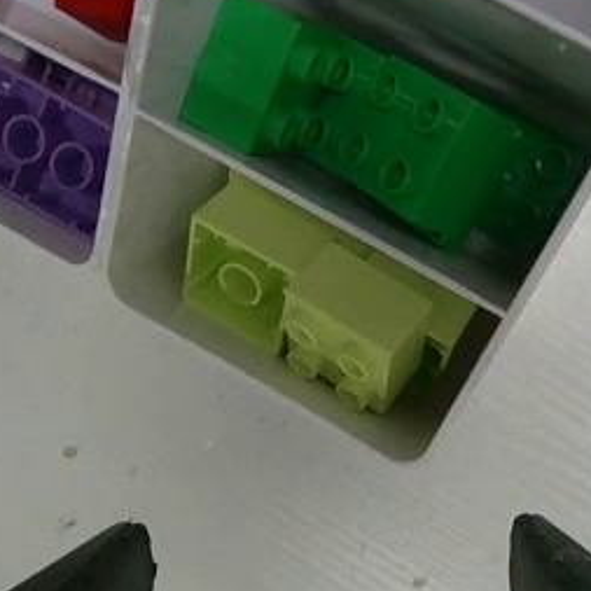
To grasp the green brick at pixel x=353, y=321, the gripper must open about 4.1 centimetres.
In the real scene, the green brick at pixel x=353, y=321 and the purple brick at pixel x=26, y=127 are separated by 11.3 centimetres, point to point.
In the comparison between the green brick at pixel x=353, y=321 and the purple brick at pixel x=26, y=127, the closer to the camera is the green brick.
